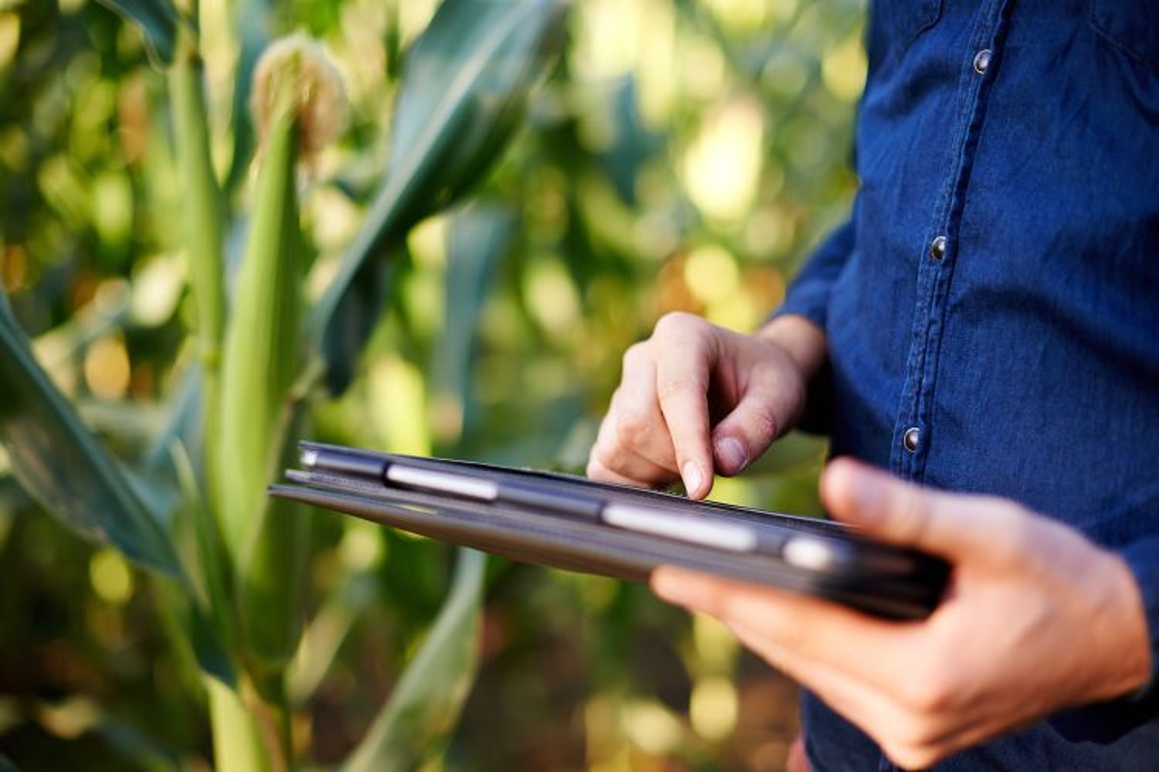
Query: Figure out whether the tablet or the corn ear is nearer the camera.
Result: The tablet.
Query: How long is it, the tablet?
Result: Approximately 22 centimeters.
